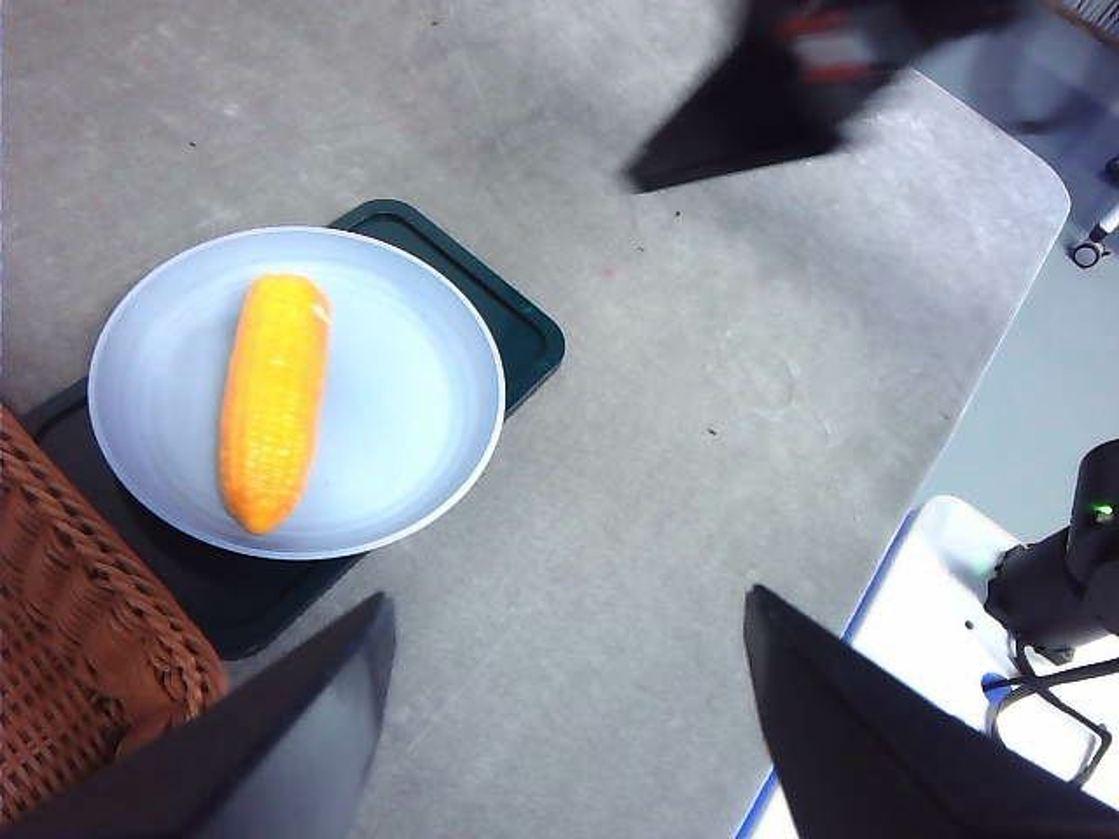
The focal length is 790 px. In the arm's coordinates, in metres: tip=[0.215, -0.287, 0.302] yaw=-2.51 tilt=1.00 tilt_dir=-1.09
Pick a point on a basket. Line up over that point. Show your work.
Basket: pixel (72, 612)
Where the gripper would land: below the picture
Gap right in the picture ≈ -0.157 m
Gap up in the picture ≈ 0.079 m
Picture right, in the arm's axes = (cos(yaw), sin(yaw)) = (cos(-2.51), sin(-2.51)) = (-0.807, -0.590)
Picture up, in the arm's axes = (-sin(yaw), cos(yaw)) = (0.590, -0.807)
Move = gap right × picture right + gap up × picture up = -0.157 × (-0.807, -0.590) + 0.079 × (0.590, -0.807) = (0.173, 0.029) m
Target = tip + move = (0.215, -0.287) + (0.173, 0.029) = (0.388, -0.258) m
Distance to move = √(0.173² + 0.029²) = 0.175 m
Already lined up (within 0.02 m)? 0.175 ≥ 0.02, so no
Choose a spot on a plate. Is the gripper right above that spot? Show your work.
Plate: pixel (410, 394)
Where the gripper would land: below the picture
Gap right in the picture ≈ -0.038 m
Gap up in the picture ≈ 0.230 m
Picture right, in the arm's axes = (cos(yaw), sin(yaw)) = (cos(-2.51), sin(-2.51)) = (-0.807, -0.590)
Picture up, in the arm's axes = (-sin(yaw), cos(yaw)) = (0.590, -0.807)
Move = gap right × picture right + gap up × picture up = -0.038 × (-0.807, -0.590) + 0.230 × (0.590, -0.807) = (0.166, -0.163) m
Target = tip + move = (0.215, -0.287) + (0.166, -0.163) = (0.381, -0.450) m
Distance to move = √(0.166² + (-0.163)²) = 0.233 m
Lined up (within 0.02 m)? 0.233 ≥ 0.02, so no
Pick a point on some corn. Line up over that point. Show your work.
Corn: pixel (275, 397)
Where the gripper would land: below the picture
Gap right in the picture ≈ -0.100 m
Gap up in the picture ≈ 0.187 m
Picture right, in the arm's axes = (cos(yaw), sin(yaw)) = (cos(-2.51), sin(-2.51)) = (-0.807, -0.590)
Picture up, in the arm's axes = (-sin(yaw), cos(yaw)) = (0.590, -0.807)
Move = gap right × picture right + gap up × picture up = -0.100 × (-0.807, -0.590) + 0.187 × (0.590, -0.807) = (0.191, -0.092) m
Target = tip + move = (0.215, -0.287) + (0.191, -0.092) = (0.406, -0.379) m
Distance to move = √(0.191² + (-0.092)²) = 0.212 m
Already lined up (within 0.02 m)? 0.212 ≥ 0.02, so no
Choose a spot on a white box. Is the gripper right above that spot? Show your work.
White box: pixel (981, 647)
Where the gripper would land: below the picture
Gap right in the picture ≈ 0.312 m
Gap up in the picture ≈ 0.118 m
Picture right, in the arm's axes = (cos(yaw), sin(yaw)) = (cos(-2.51), sin(-2.51)) = (-0.807, -0.590)
Picture up, in the arm's axes = (-sin(yaw), cos(yaw)) = (0.590, -0.807)
Move = gap right × picture right + gap up × picture up = 0.312 × (-0.807, -0.590) + 0.118 × (0.590, -0.807) = (-0.182, -0.279) m
Target = tip + move = (0.215, -0.287) + (-0.182, -0.279) = (0.033, -0.566) m
Distance to move = √((-0.182)² + (-0.279)²) = 0.333 m
Lined up (within 0.02 m)? 0.333 ≥ 0.02, so no
